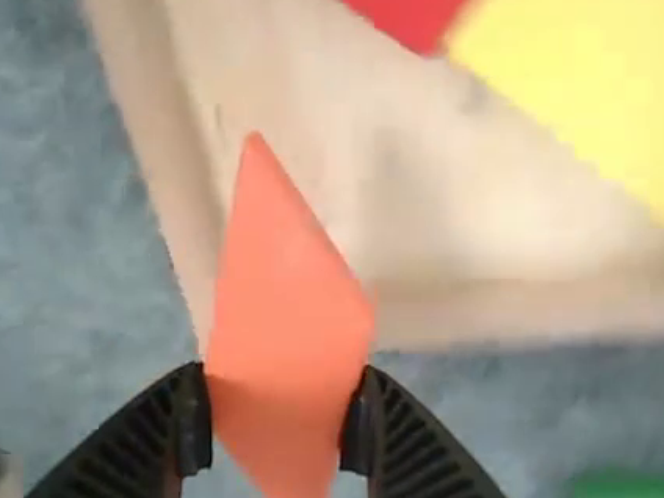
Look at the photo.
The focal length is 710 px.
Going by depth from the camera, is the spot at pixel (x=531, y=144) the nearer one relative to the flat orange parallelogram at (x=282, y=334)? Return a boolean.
False
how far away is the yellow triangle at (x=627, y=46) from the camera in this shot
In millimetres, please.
135
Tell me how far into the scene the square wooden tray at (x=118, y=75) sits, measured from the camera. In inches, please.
5.3
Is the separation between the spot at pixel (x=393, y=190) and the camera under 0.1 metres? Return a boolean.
False
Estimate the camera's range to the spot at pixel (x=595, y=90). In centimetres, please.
14.0
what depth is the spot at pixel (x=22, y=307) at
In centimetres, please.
17.7
